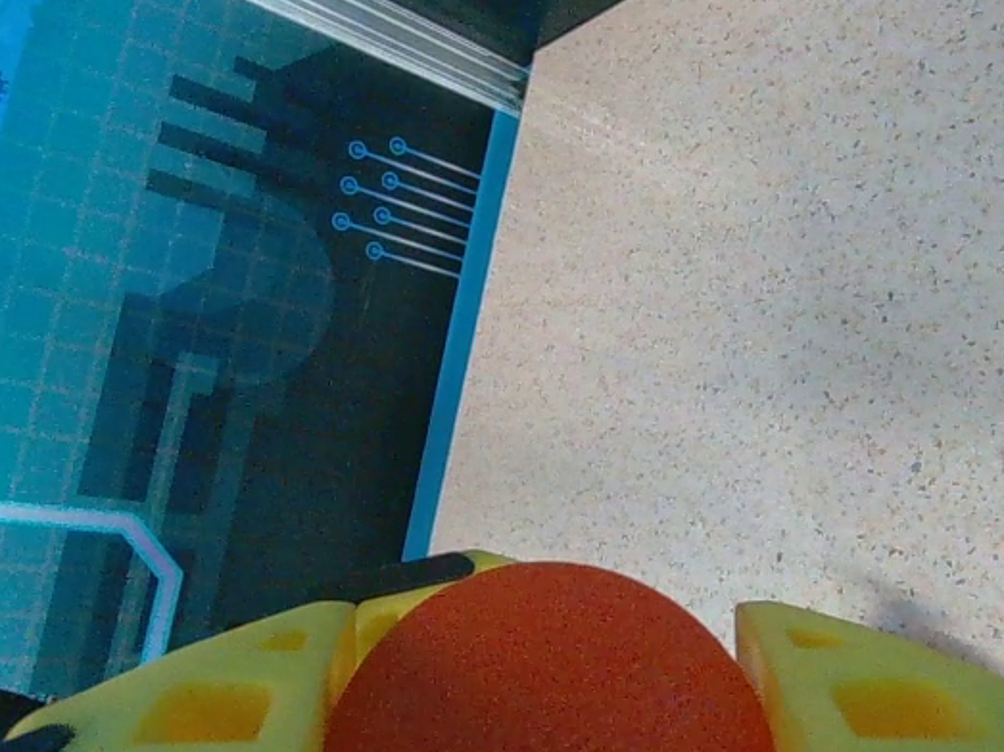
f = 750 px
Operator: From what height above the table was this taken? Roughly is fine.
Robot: 32 cm
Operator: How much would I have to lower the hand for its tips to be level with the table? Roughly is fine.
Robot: 27 cm
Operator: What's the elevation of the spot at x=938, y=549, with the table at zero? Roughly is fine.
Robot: 0 cm
